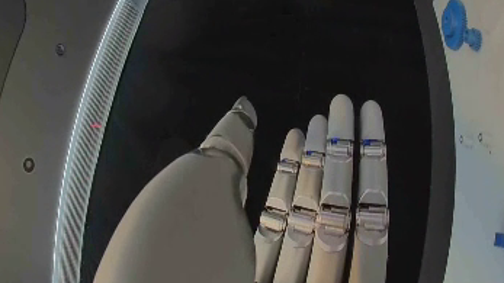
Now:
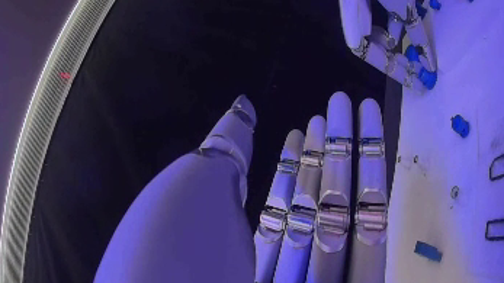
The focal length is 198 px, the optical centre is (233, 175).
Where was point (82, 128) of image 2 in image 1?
[119, 173]
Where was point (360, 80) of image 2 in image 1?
[393, 58]
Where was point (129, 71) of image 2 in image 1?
[158, 108]
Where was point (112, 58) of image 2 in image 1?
[139, 99]
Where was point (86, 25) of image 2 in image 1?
[108, 73]
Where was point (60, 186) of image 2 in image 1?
[105, 232]
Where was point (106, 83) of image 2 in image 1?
[137, 124]
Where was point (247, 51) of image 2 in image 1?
[272, 59]
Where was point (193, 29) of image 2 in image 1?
[214, 51]
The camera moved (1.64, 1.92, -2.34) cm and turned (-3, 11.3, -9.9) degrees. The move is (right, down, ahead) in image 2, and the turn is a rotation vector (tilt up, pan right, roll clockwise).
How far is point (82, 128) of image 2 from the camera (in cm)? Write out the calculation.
Same point in image 1: (119, 173)
Lens distortion: too large to triangulate
Depth by eye ~ 85.0 cm
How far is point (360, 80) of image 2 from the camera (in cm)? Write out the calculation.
Same point in image 1: (393, 58)
Lens distortion: too large to triangulate
Depth by eye ~ 56.3 cm
